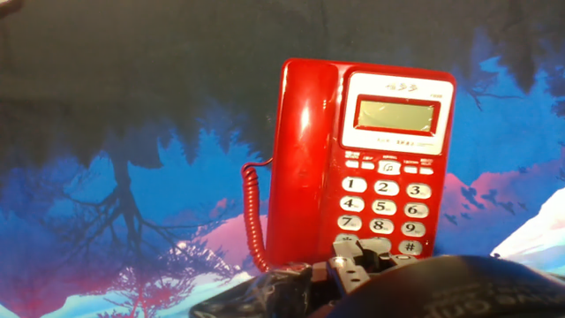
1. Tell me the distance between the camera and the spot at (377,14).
429 mm
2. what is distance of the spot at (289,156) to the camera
374 mm
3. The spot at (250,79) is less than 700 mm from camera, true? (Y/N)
Y
